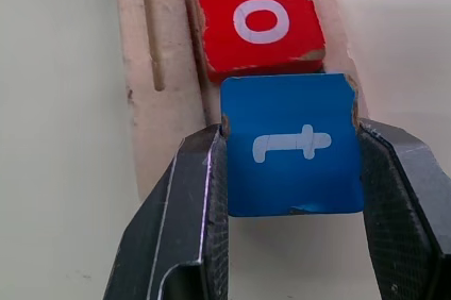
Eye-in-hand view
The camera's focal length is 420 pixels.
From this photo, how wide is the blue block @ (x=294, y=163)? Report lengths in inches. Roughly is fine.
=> 1 in.
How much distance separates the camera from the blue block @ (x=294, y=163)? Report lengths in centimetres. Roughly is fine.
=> 9 cm.
